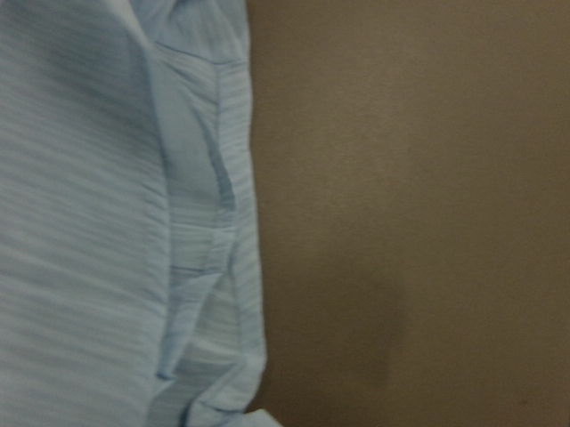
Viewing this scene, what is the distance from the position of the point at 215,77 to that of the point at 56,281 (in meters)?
0.11

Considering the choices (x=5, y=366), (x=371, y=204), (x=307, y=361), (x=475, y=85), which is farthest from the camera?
(x=475, y=85)

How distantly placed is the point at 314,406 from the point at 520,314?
11.9 centimetres

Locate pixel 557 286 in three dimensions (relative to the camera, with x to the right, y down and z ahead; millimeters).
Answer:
(147, 40, 222)

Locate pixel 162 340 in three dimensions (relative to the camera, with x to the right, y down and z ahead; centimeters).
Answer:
(-4.8, 5.0, 16.0)

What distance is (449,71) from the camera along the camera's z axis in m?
0.23

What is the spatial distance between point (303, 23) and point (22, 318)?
0.19m

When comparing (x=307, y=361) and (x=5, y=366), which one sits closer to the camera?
(x=5, y=366)

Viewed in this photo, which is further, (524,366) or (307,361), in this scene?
(524,366)

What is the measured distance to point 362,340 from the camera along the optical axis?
0.607 feet

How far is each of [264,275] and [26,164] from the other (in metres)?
0.11

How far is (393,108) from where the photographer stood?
0.713ft

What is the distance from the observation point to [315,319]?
0.18 m

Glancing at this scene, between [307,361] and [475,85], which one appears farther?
[475,85]

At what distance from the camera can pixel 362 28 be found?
0.738ft

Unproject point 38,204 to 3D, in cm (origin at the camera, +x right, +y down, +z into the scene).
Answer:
(-9.7, -0.3, 16.1)

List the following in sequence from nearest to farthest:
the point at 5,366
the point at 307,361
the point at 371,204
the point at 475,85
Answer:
the point at 5,366 < the point at 307,361 < the point at 371,204 < the point at 475,85

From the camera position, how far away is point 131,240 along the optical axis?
0.548 ft

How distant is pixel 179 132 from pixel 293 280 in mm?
83

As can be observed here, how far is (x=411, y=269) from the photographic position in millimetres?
200

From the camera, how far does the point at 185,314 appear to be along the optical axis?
0.17 meters

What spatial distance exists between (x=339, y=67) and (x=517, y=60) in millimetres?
122

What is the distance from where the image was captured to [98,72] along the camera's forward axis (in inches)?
7.12
